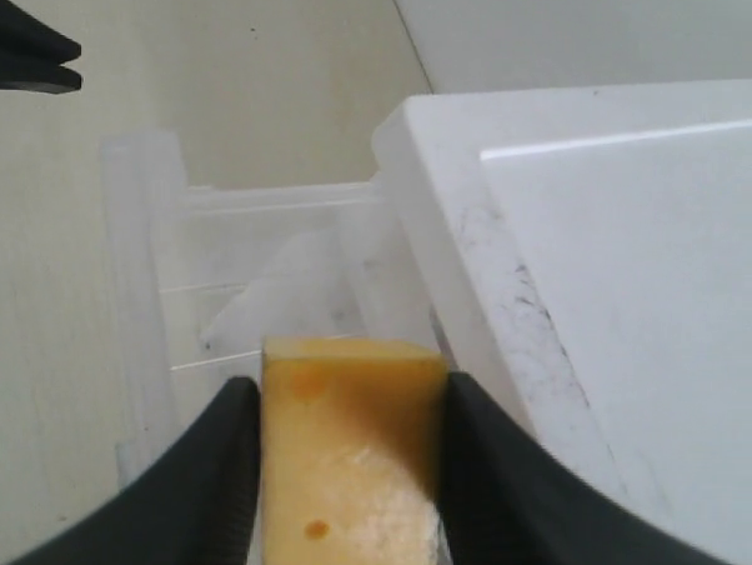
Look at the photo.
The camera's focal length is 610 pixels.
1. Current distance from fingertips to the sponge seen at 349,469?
Something like 1.4 centimetres.
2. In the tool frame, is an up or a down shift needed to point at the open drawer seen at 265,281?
The gripper should go down.
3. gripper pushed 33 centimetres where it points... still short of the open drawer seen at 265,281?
nope
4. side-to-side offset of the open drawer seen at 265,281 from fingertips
Best guess: 4.9 centimetres to the left.
